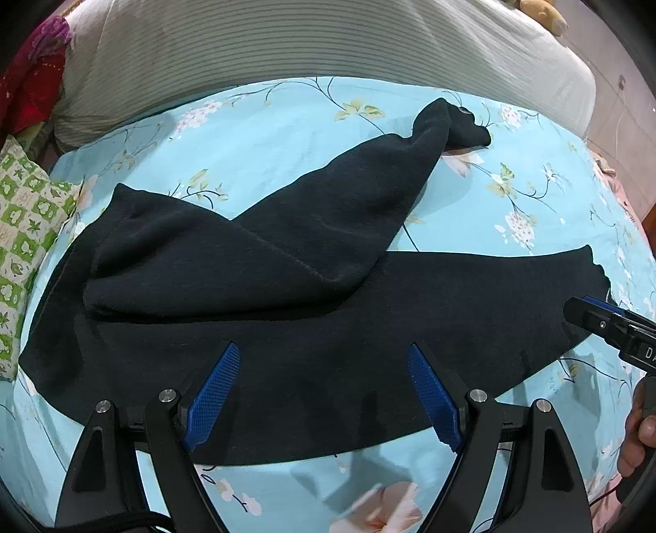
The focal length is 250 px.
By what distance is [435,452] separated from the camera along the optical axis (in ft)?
0.497

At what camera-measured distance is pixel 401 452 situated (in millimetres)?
152

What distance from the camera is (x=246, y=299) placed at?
177 millimetres

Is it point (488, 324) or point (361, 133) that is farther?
point (361, 133)

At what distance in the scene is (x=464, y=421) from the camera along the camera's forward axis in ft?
0.209

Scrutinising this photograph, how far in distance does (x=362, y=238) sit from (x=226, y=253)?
113 mm

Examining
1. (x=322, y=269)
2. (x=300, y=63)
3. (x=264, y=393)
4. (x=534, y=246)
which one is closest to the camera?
(x=264, y=393)

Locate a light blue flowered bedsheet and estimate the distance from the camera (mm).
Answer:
[254, 135], 279 mm

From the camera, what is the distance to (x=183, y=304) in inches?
6.79

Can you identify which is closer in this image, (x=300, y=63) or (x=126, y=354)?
(x=126, y=354)

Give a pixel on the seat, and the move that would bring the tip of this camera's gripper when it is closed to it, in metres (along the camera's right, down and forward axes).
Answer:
(311, 213), offset (-0.011, -0.092, 0.092)

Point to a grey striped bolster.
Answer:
(286, 41)

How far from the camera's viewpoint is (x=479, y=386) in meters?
0.163

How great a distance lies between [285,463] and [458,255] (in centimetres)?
22.7

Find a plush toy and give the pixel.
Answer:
[540, 12]

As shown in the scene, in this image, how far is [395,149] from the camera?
225mm

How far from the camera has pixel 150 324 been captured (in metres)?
0.173

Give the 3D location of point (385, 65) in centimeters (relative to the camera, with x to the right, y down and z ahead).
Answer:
(10.5, -36.2, 31.0)

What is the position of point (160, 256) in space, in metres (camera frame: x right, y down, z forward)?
(-0.145, -0.019, 0.191)

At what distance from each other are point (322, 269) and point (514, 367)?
7.64 inches

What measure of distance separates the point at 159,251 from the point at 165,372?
106 mm
